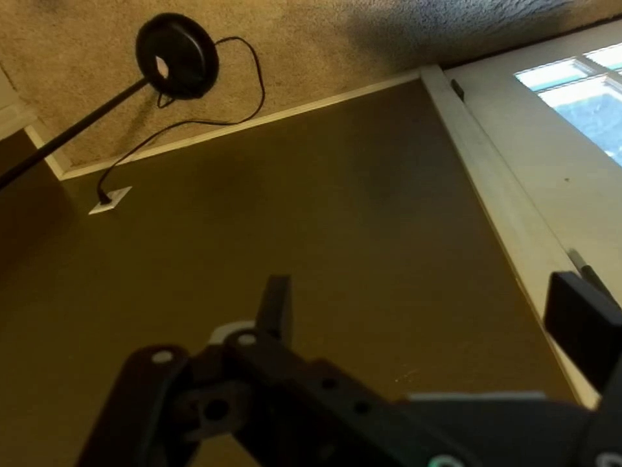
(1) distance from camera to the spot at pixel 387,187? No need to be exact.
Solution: 75cm
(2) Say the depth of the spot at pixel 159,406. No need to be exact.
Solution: 9cm
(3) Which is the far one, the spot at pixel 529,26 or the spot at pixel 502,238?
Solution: the spot at pixel 529,26
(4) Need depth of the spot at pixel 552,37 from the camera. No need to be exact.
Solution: 108cm
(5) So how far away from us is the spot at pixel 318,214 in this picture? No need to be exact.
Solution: 75cm
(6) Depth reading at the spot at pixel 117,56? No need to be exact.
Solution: 119cm
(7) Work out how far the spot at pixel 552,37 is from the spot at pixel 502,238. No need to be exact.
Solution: 77cm
